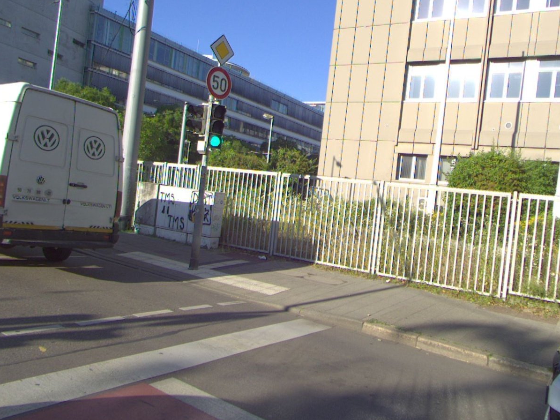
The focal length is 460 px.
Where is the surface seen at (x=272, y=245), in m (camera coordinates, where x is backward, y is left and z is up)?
(-11.12, 0.17, -0.82)

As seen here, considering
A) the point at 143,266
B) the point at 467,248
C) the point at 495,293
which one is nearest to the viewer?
the point at 495,293

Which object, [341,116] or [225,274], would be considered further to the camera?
[341,116]

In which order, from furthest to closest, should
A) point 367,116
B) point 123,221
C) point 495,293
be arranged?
point 367,116, point 495,293, point 123,221

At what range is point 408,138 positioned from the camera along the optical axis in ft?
87.4

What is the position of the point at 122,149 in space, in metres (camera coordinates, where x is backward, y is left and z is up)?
(-7.59, 2.47, 0.92)

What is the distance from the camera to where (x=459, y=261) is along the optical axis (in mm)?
9395

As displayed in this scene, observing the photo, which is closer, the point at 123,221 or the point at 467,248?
the point at 123,221

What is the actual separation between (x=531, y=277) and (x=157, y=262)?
23.2ft

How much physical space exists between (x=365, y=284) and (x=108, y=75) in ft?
196

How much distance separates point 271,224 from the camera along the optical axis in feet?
36.9

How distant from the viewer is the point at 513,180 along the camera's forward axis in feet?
39.8

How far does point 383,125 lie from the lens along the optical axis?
27.6 meters

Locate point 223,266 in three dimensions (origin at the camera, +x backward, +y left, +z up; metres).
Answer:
(-9.54, 1.11, -1.10)

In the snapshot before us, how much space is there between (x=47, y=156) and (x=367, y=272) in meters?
6.18

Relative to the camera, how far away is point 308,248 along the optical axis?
1073 cm

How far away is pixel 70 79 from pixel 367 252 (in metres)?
57.1

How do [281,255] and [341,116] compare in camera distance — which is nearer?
[281,255]

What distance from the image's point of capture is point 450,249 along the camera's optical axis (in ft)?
29.4

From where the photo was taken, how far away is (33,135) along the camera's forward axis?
257 inches

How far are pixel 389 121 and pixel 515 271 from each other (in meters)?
20.3

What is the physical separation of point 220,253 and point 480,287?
573 centimetres

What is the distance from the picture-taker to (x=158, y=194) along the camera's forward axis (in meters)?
12.7
